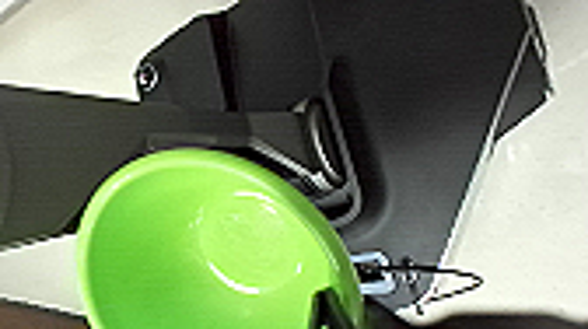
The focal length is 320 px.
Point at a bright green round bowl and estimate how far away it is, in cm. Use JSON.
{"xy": [222, 239], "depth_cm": 17.2}
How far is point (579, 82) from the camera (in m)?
0.55
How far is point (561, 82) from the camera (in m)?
0.56
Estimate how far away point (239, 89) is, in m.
0.57
